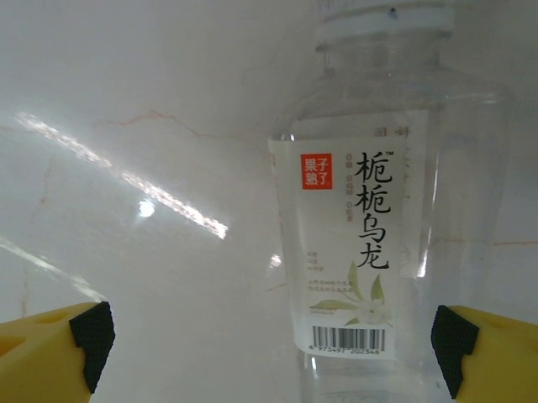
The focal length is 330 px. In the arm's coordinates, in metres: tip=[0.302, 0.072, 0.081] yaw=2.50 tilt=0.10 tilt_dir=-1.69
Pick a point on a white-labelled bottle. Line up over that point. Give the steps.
White-labelled bottle: pixel (370, 243)
Spot straight below the gripper: (278, 221)
Error right in the image ≈ 0.029 m
Error up in the image ≈ 0.016 m (measured parallel to the ground, though from here the point appears below the landing spot)
Image right, in the arm's axes = (cos(yaw), sin(yaw)) = (cos(2.50), sin(2.50)) = (-0.801, 0.598)
Image up, in the arm's axes = (-sin(yaw), cos(yaw)) = (-0.598, -0.801)
Move = error right * image right + error up * image up = 0.029 * (-0.801, 0.598) + 0.016 * (-0.598, -0.801) = (-0.033, 0.005) m
Target = tip + move = (0.302, 0.072) + (-0.033, 0.005) = (0.269, 0.077) m
Length of the move = sqrt((-0.033)^2 + 0.005^2) = 0.033 m
Already lined up (within 0.02 m)? 0.033 >= 0.02, so no
